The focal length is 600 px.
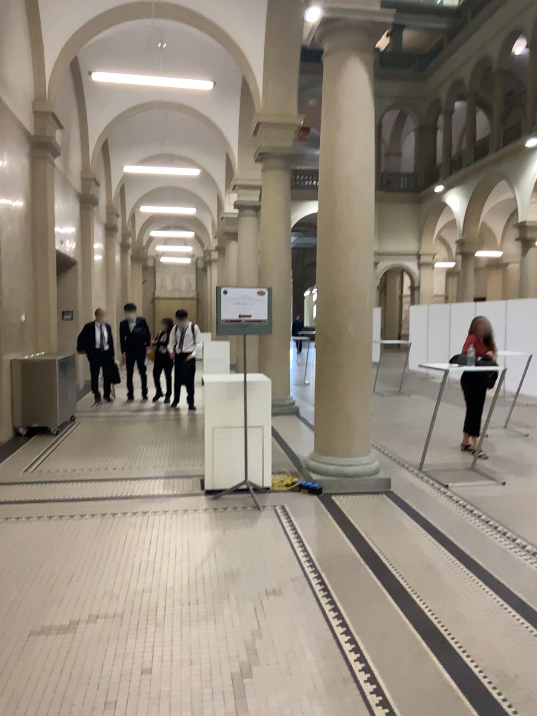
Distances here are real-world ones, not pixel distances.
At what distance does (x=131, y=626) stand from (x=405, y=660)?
1.34m

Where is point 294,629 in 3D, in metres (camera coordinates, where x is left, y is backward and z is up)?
(-0.13, -2.95, -1.39)

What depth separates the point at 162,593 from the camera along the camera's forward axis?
334cm

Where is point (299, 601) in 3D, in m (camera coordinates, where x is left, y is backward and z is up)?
(-0.17, -3.25, -1.37)

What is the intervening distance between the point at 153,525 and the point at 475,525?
2414mm

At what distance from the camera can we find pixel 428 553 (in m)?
3.92

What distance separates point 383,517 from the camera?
15.2 feet

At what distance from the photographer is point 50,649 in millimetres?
2764

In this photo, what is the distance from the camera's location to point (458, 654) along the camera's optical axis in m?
2.74

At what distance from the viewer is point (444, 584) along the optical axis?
344 cm

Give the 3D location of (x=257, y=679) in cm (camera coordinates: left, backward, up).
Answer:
(4, -249, -138)

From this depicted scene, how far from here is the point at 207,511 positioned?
483 cm

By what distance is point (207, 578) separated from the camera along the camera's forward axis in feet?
11.5

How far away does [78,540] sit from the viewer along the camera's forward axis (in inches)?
161
